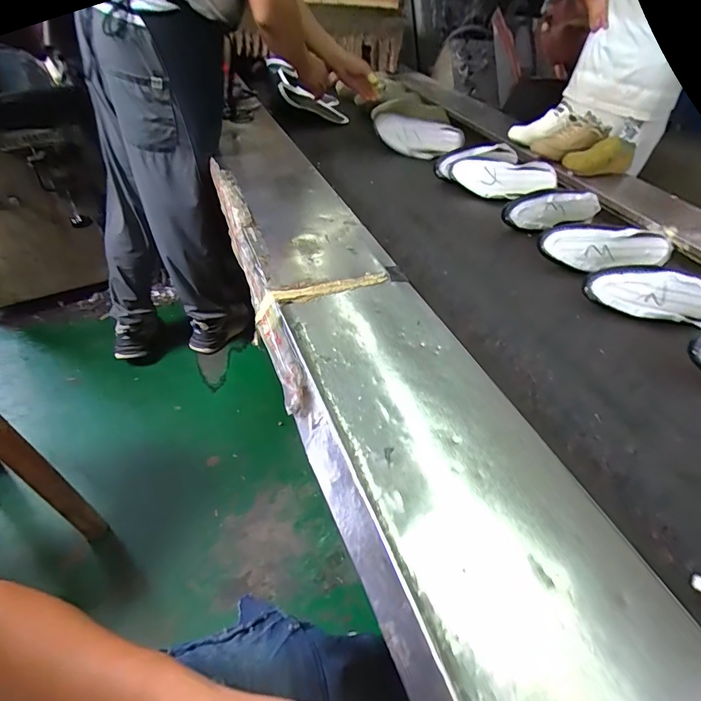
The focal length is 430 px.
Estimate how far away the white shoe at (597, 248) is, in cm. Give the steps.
Edge pixels: (538, 245), (672, 250)
Physical span across the view ≈ 27.5 cm
Span in pixels = √((672 - 538)² + (250 - 245)²) = 134 px
Distance = focal length · physical span / span in pixels = 430 · 27.5 / 134 = 88.2 cm
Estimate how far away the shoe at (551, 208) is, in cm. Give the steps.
Edge pixels: (502, 219), (598, 198)
Physical span across the view ≈ 22.6 cm
Span in pixels = √((598 - 502)² + (219 - 198)²) = 98 px
Distance = focal length · physical span / span in pixels = 430 · 22.6 / 98 = 99.2 cm
